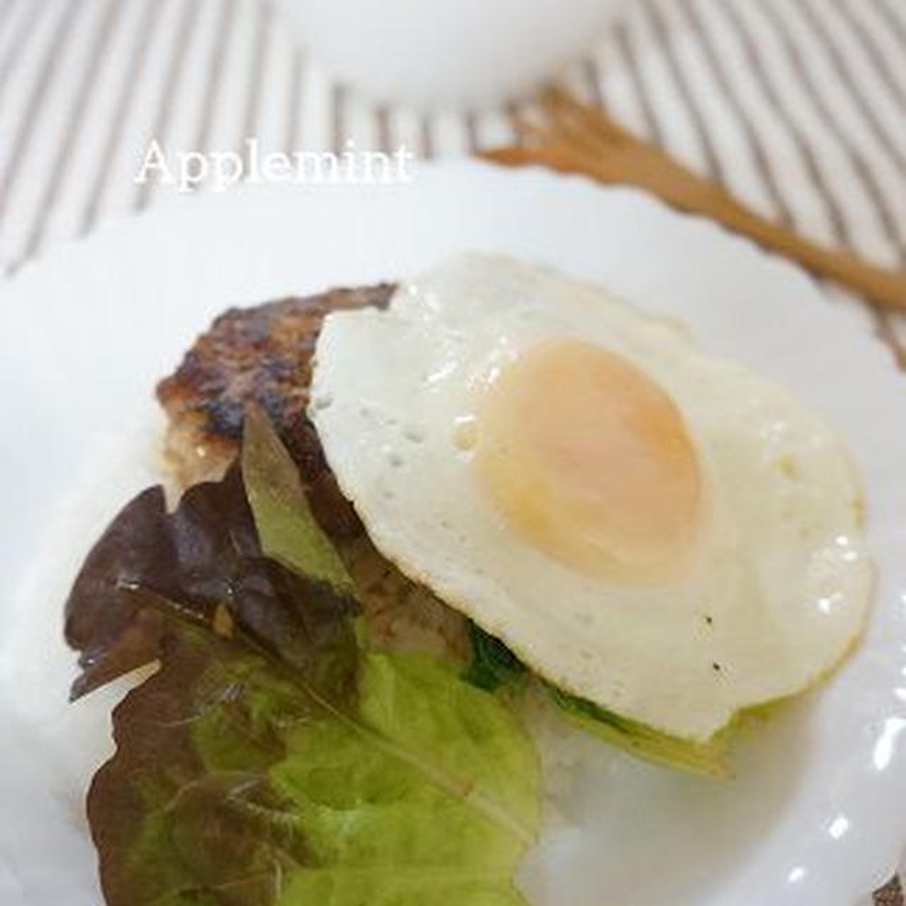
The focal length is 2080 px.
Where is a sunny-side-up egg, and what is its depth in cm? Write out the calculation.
Pixel: (596, 489)
Opposite edges: (329, 323), (847, 646)
Size in pixels = √((847 − 329)² + (646 − 323)²) = 610 px
Actual size ≈ 9.8 cm
Distance = focal length × actual size / size in pixels = 2080 × 9.8 / 610 = 33.4 cm
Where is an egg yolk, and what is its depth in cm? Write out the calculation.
Pixel: (588, 462)
Opposite edges: (506, 365), (675, 566)
Size in pixels = √((675 − 506)² + (566 − 365)²) = 263 px
Actual size ≈ 4.2 cm
Distance = focal length × actual size / size in pixels = 2080 × 4.2 / 263 = 33.2 cm
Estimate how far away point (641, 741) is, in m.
0.32
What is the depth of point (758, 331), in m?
0.40
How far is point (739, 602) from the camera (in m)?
0.33
